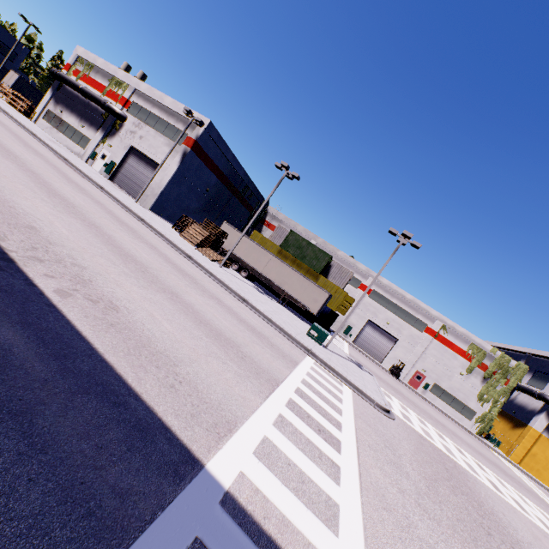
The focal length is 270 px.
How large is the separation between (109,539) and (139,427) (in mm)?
1438

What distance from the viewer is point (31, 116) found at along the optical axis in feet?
115

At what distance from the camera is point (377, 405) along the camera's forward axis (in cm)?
1464

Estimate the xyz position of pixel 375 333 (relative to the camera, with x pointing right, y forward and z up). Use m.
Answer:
(15.33, 41.75, -8.94)

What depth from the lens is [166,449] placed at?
3.94m

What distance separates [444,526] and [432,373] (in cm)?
3695

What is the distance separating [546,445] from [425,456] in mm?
38582

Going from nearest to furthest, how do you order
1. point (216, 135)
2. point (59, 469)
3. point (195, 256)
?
1. point (59, 469)
2. point (195, 256)
3. point (216, 135)

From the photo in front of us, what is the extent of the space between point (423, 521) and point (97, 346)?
8.64 m

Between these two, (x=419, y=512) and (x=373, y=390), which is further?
(x=373, y=390)

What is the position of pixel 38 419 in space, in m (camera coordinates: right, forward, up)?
(-2.75, 3.20, -1.68)

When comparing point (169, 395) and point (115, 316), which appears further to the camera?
point (115, 316)

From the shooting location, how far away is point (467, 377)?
37781 mm

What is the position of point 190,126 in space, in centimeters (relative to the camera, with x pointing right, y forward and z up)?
(-860, 2823, 1522)

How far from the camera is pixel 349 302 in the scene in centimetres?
3288

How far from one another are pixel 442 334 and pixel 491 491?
28216 millimetres

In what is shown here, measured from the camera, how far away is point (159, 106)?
29.6m

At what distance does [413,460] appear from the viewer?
419 inches

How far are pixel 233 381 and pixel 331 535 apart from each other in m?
3.61

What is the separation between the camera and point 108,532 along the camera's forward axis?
8.75 ft

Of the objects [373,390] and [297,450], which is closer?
[297,450]

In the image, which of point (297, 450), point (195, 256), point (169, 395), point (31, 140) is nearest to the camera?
point (169, 395)

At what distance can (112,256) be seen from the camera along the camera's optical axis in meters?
9.74
